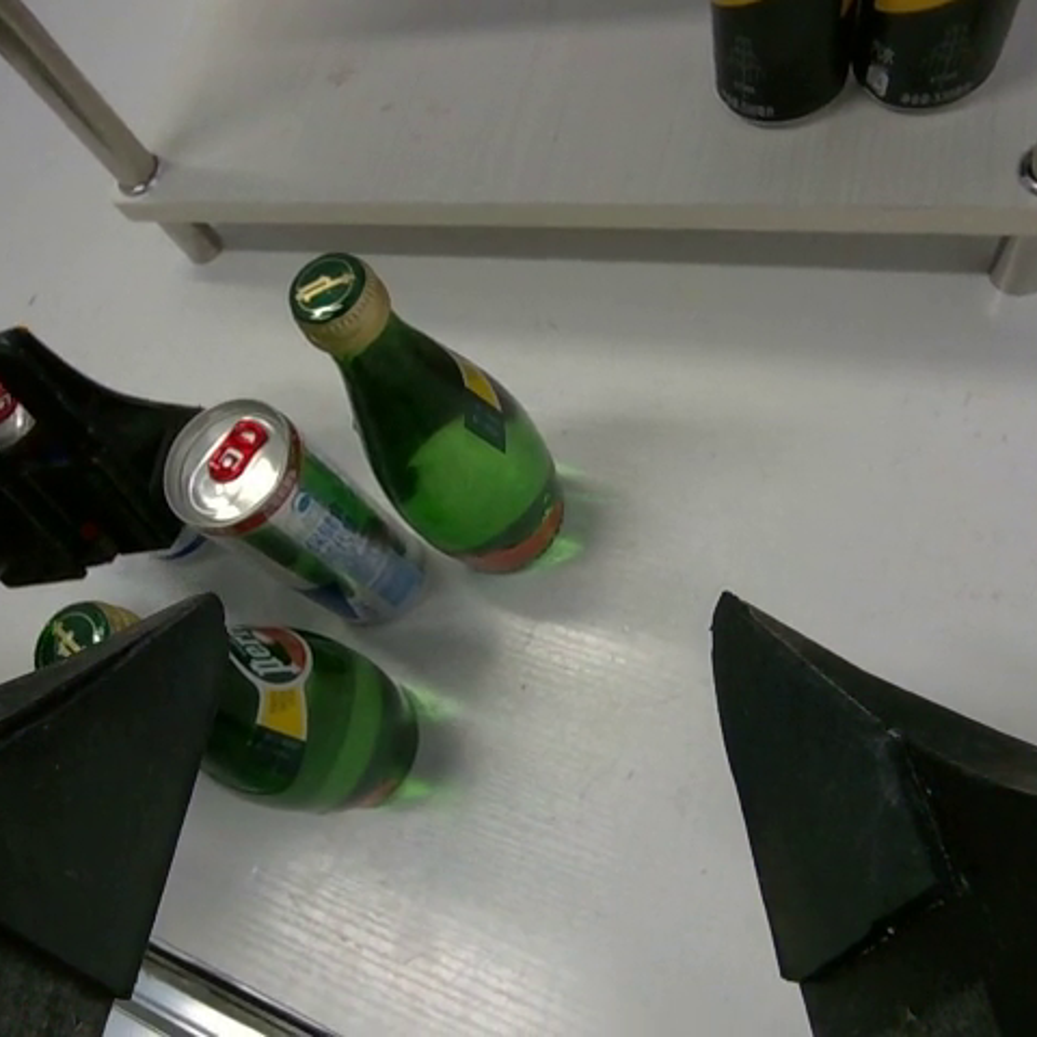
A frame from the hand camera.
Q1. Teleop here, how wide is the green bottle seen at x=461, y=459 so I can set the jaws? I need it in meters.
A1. 0.052

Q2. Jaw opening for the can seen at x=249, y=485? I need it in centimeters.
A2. 4.3

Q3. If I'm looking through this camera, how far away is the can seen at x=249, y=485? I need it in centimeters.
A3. 29.7

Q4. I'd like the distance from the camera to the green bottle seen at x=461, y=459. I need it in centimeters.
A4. 30.3

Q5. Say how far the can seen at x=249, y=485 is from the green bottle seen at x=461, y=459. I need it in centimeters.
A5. 7.5

